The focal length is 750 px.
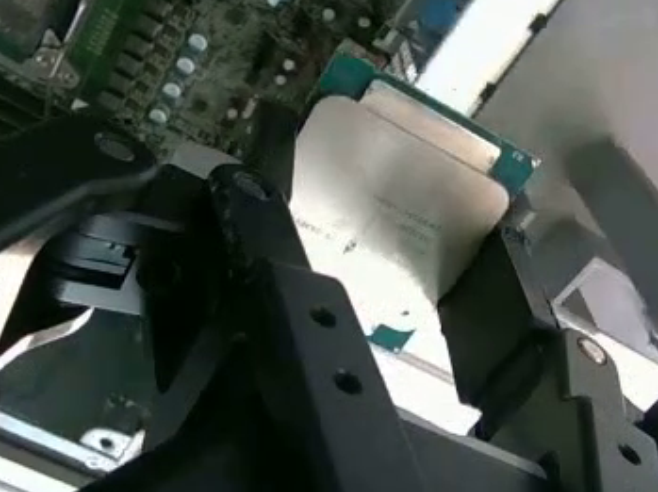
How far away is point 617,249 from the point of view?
320 millimetres

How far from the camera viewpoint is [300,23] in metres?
0.336

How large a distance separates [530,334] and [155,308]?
0.201ft

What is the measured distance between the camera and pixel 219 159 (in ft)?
0.420

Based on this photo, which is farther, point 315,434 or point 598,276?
point 598,276

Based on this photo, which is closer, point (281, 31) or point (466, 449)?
point (466, 449)

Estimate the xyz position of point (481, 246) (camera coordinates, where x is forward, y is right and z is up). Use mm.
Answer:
(146, 30, 0)

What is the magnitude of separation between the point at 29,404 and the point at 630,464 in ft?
0.748

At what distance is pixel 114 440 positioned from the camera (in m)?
0.263

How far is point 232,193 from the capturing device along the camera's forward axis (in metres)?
0.109

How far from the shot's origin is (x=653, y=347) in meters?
0.437

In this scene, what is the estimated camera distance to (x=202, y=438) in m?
0.076

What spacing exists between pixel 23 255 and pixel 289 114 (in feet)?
0.217

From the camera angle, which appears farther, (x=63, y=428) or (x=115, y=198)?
(x=63, y=428)

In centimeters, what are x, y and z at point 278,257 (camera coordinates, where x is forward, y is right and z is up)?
(9.8, -0.7, -0.1)

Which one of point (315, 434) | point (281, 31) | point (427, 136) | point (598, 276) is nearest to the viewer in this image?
point (315, 434)

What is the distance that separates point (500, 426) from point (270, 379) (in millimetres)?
54

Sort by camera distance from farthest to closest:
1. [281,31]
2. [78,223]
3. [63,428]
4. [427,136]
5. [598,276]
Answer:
[598,276], [281,31], [63,428], [427,136], [78,223]

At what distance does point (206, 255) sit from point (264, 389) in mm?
30

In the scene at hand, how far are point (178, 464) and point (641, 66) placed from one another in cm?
34.6

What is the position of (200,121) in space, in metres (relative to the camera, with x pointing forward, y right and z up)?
(0.362, -0.062, 0.060)

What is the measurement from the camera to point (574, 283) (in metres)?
0.372

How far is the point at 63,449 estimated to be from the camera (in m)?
0.264
